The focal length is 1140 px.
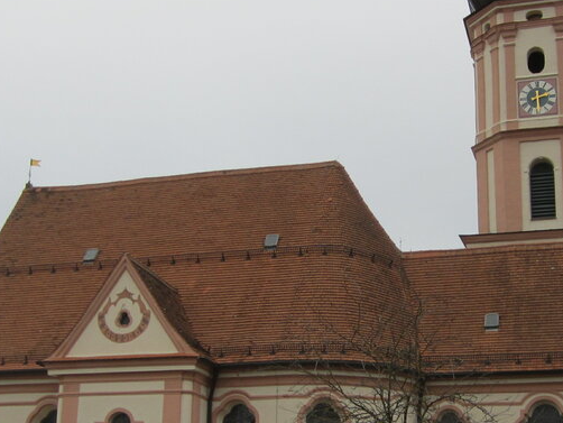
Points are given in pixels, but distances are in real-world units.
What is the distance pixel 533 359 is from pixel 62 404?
10.8 metres

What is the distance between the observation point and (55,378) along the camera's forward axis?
25844 millimetres

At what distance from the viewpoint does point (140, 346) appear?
994 inches

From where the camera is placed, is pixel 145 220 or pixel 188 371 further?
pixel 145 220

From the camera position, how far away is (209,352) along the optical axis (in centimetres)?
2634

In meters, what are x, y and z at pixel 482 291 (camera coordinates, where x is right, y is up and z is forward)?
(5.08, -2.01, 28.59)

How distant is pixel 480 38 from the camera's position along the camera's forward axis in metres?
34.8

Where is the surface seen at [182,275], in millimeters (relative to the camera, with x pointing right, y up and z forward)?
(-2533, -1643, 29229)

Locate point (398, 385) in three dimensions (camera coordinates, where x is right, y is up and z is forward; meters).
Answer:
(1.78, -2.64, 17.14)

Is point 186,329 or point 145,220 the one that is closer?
point 186,329

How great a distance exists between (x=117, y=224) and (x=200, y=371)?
7641mm

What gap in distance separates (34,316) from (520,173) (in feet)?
46.7

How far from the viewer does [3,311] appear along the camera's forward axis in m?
29.8

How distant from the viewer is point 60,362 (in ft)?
83.7

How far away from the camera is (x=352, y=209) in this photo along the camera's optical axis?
2983 cm

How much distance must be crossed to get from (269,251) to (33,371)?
6.50 metres

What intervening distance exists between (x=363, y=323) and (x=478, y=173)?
31.5ft

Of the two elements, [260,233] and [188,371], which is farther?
[260,233]

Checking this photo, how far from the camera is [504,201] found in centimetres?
3290

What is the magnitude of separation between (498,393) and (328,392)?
4.05 meters

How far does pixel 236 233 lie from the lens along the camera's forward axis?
29962 millimetres
